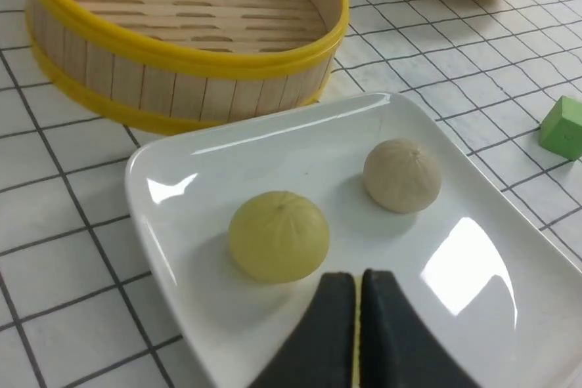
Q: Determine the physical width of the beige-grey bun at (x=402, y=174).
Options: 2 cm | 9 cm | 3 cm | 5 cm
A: 5 cm
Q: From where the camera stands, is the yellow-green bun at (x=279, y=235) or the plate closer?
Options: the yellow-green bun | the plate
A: the yellow-green bun
